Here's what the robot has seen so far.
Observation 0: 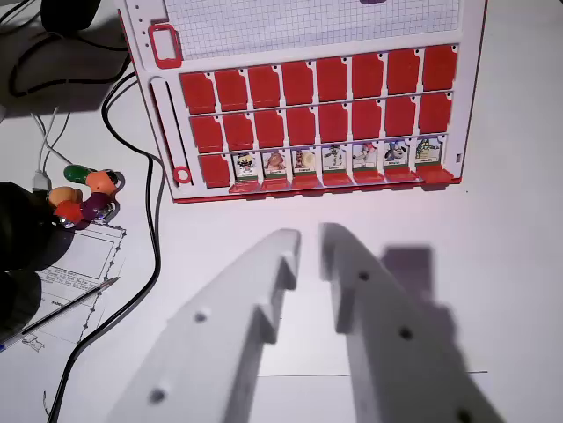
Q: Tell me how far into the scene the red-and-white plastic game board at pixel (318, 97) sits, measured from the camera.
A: Approx. 28.8 cm.
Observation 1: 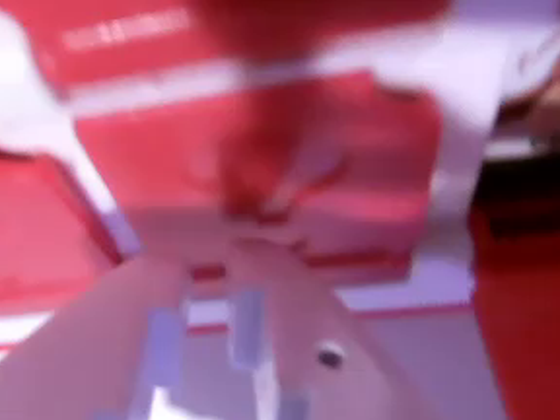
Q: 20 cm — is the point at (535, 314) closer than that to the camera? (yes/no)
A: Yes.
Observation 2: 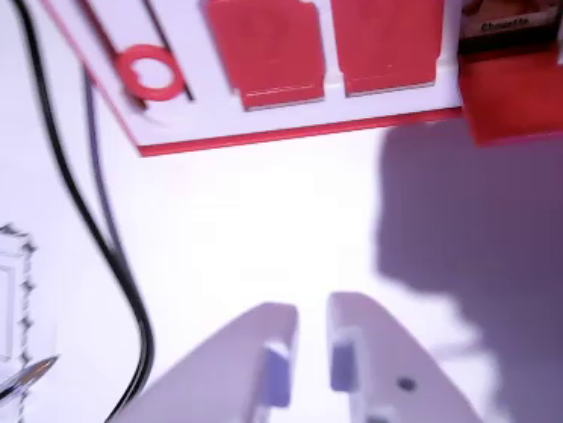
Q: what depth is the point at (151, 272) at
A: Approx. 19.7 cm.
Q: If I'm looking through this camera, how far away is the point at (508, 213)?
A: Approx. 17.4 cm.
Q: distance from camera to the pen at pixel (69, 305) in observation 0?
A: Approx. 31.5 cm.
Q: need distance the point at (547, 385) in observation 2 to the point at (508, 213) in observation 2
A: Approx. 6.2 cm.
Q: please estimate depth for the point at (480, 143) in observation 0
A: Approx. 34.2 cm.
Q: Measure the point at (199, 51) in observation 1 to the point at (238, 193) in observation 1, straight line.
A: Approx. 2.0 cm.
